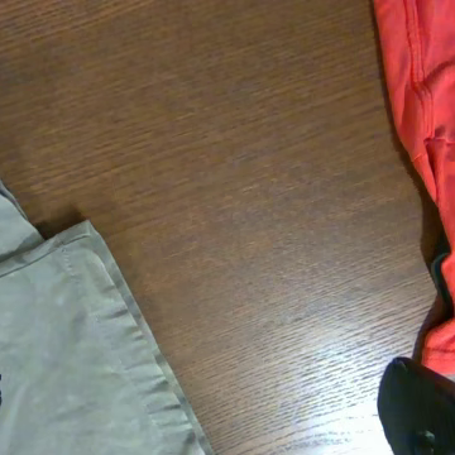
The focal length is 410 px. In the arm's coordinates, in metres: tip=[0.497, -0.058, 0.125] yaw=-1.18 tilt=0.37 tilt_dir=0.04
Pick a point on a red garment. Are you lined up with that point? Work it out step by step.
Red garment: pixel (429, 27)
Where the gripper would land: (157, 270)
Error right in the image ≈ 0.148 m
Error up in the image ≈ 0.135 m
Image right, in the arm's axes = (cos(yaw), sin(yaw)) = (cos(-1.18), sin(-1.18)) = (0.381, -0.925)
Image up, in the arm's axes = (-sin(yaw), cos(yaw)) = (0.925, 0.381)
Move = error right · image right + error up · image up = 0.148 · (0.381, -0.925) + 0.135 · (0.925, 0.381) = (0.181, -0.085) m
Target = tip + move = (0.497, -0.058) + (0.181, -0.085) = (0.678, -0.143) m
Length of the move = √(0.181² + (-0.085)²) = 0.200 m
Lined up (within 0.02 m)? 0.200 ≥ 0.02, so no
